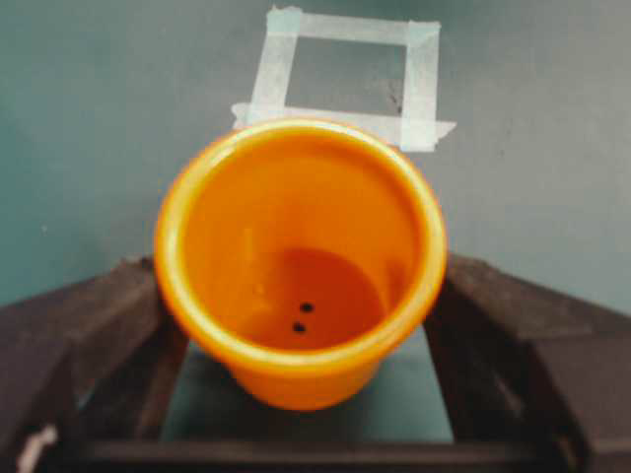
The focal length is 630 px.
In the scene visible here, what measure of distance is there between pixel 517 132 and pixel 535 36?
2.00 inches

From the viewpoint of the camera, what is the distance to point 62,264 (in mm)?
182

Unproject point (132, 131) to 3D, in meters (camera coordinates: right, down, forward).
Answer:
(-0.057, -0.034, 0.209)

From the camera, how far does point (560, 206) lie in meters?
0.19

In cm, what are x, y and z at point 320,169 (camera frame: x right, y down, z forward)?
(0.4, -1.4, 14.0)

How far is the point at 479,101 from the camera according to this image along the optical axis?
0.713 feet

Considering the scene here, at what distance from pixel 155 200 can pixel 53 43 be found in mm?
86

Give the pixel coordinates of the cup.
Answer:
[300, 256]

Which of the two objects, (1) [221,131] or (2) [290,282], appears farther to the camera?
(1) [221,131]

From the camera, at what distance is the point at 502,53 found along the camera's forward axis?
0.23 meters

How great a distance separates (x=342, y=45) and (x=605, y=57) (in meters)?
0.10

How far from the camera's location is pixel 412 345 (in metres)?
0.17

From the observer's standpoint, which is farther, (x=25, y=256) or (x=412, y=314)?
(x=25, y=256)

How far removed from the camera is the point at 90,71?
0.738ft

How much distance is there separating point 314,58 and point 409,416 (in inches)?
5.21

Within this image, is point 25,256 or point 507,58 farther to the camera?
point 507,58

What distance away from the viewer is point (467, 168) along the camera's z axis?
7.93 inches

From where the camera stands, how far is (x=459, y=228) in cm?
18.9
